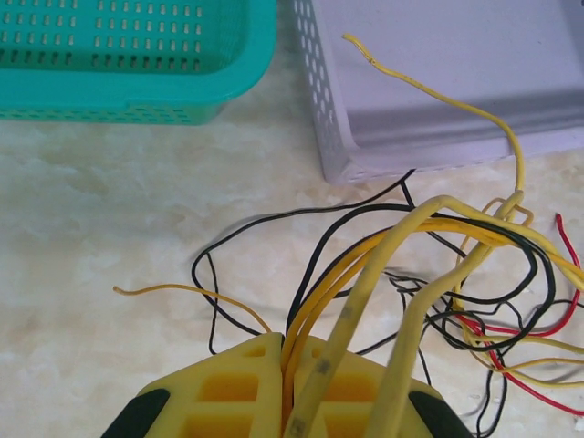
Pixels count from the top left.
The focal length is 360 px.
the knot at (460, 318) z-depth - 24.8 centimeters
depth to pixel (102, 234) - 23.8 centimeters
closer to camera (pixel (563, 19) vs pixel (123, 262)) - pixel (123, 262)
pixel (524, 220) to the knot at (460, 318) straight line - 9.3 centimeters
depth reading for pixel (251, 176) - 25.6 centimeters
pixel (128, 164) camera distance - 24.8 centimeters
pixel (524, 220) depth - 26.9 centimeters
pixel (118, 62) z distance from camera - 25.9 centimeters
